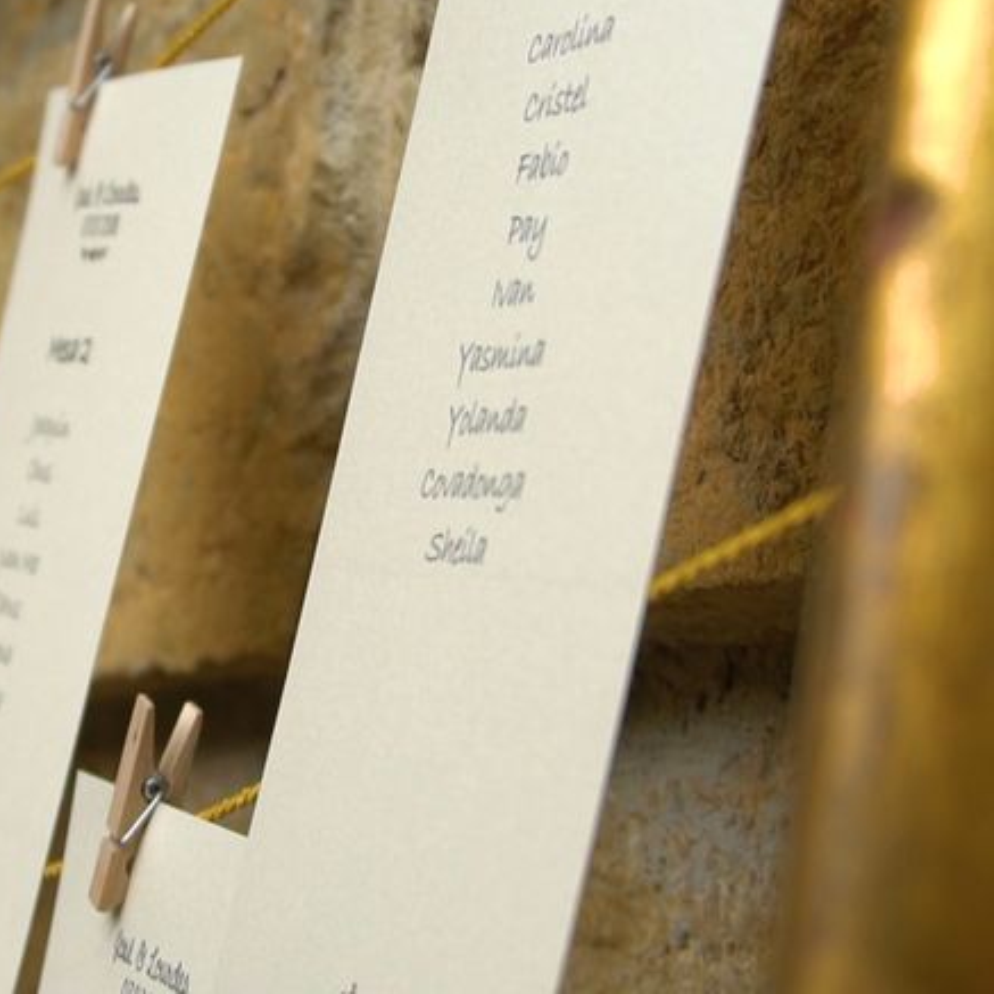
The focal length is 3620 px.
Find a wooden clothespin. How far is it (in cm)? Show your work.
Pixel: (142, 794)
Endpoints: (96, 908), (185, 703)
Size in pixels = √((185 - 96)² + (908 - 703)²) = 223 px
True size ≈ 3.8 cm
Depth = focal length · true size / size in pixels = 3620 · 3.8 / 223 = 61.7 cm
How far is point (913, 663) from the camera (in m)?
0.429
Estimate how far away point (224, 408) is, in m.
0.705
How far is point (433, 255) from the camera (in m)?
0.556
